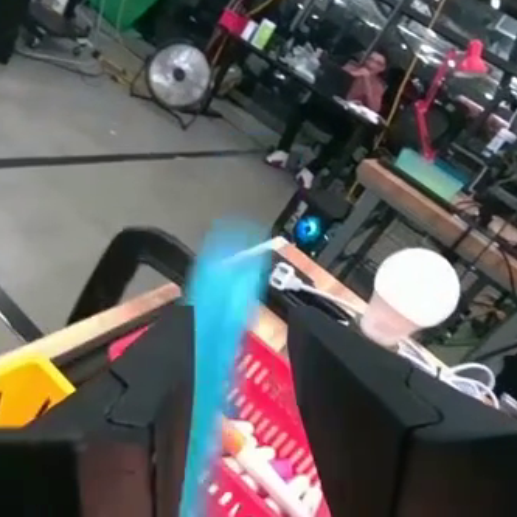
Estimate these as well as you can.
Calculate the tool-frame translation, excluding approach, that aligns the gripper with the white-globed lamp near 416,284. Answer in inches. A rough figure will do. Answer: Right 6 inches and down 4 inches.
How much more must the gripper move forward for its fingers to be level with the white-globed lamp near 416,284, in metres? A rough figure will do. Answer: 0.22 metres.
